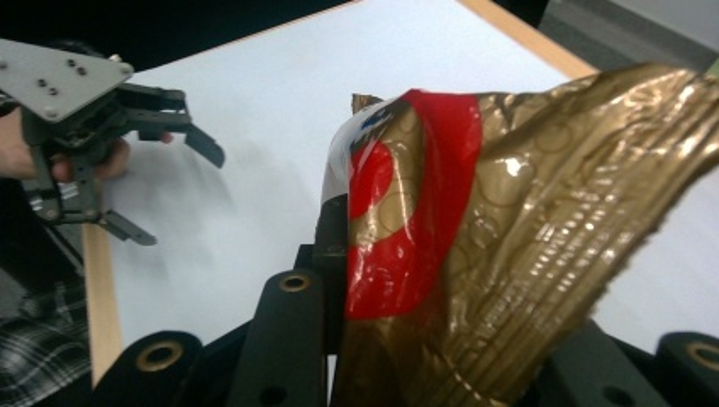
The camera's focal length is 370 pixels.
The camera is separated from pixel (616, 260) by 55 mm.
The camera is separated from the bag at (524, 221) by 59 mm.
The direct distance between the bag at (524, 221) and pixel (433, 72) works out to 411 mm.
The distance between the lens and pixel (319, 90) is 429 mm.
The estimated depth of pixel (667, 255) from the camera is 296 mm.
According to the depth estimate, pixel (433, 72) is 433 mm from the camera.
